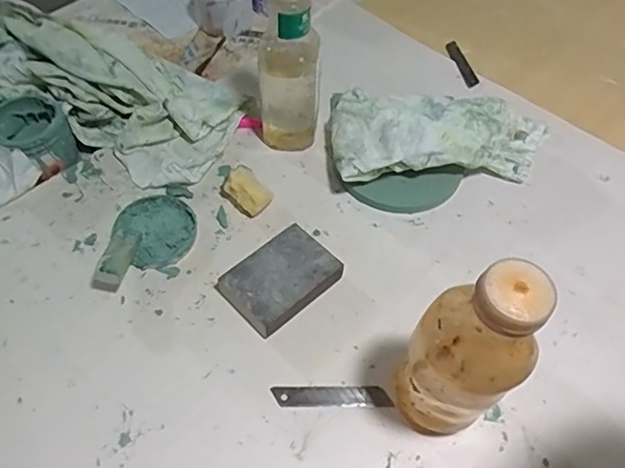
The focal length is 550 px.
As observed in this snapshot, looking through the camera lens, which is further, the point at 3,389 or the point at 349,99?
the point at 349,99

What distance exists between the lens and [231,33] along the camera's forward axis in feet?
2.544

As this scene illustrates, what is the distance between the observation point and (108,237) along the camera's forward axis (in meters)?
0.546

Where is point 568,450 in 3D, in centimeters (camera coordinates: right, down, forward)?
(20.7, 17.6, 45.3)

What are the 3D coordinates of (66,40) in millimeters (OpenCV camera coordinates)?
(-271, -214, 589)

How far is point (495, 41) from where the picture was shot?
2.516 ft

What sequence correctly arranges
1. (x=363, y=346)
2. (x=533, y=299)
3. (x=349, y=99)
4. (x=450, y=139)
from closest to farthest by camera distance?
(x=533, y=299), (x=363, y=346), (x=450, y=139), (x=349, y=99)

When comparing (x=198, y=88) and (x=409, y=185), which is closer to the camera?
(x=409, y=185)

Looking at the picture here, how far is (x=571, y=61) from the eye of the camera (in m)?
0.746

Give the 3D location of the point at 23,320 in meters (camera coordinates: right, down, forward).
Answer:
(-0.271, 0.081, 0.500)

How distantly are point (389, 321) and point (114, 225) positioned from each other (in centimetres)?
28.7

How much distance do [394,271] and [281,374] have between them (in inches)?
6.06

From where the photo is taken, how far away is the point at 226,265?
1.743 feet

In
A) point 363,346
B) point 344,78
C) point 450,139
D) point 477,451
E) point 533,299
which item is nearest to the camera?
point 533,299

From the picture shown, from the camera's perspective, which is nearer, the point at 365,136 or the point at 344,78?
the point at 365,136

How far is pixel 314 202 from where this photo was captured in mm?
585

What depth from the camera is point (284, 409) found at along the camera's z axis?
18.21 inches

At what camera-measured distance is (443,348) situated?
0.345m

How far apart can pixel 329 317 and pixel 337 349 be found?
0.033 meters

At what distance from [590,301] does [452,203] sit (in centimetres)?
16.2

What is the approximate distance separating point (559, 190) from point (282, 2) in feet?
1.171

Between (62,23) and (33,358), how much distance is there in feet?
1.262

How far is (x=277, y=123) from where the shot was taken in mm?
616
